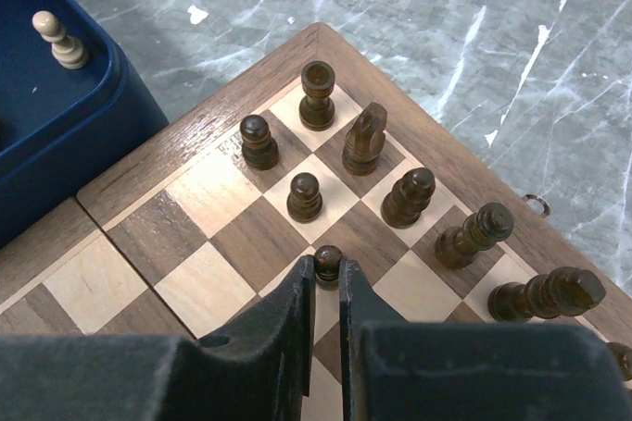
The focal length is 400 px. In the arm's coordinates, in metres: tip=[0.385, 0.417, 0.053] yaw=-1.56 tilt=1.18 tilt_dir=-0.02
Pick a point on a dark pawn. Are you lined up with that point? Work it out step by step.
Dark pawn: at (328, 259)
Where the gripper would land, going straight down: (330, 271)
Offset right in the picture ≈ 0.000 m
Offset up in the picture ≈ 0.005 m
Picture right, in the arm's axes = (cos(yaw), sin(yaw)) = (cos(-1.56), sin(-1.56)) = (0.011, -1.000)
Picture up, in the arm's axes = (-sin(yaw), cos(yaw)) = (1.000, 0.011)
Move = offset right × picture right + offset up × picture up = 0.000 × (0.011, -1.000) + 0.005 × (1.000, 0.011) = (0.005, 0.000) m
Goal = tip + move = (0.385, 0.417) + (0.005, 0.000) = (0.390, 0.417) m
Distance to move = √(0.005² + 0.000²) = 0.005 m
Lined up (within 0.02 m)? 0.005 < 0.02, so yes
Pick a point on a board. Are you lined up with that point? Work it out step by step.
Board: at (176, 157)
Where the gripper would land, going straight down: (330, 271)
Offset right in the picture ≈ -0.067 m
Offset up in the picture ≈ 0.053 m
Picture right, in the arm's axes = (cos(yaw), sin(yaw)) = (cos(-1.56), sin(-1.56)) = (0.011, -1.000)
Picture up, in the arm's axes = (-sin(yaw), cos(yaw)) = (1.000, 0.011)
Move = offset right × picture right + offset up × picture up = -0.067 × (0.011, -1.000) + 0.053 × (1.000, 0.011) = (0.052, 0.068) m
Goal = tip + move = (0.385, 0.417) + (0.052, 0.068) = (0.437, 0.485) m
Distance to move = √(0.052² + 0.068²) = 0.086 m
Lined up (within 0.02 m)? 0.086 ≥ 0.02, so no
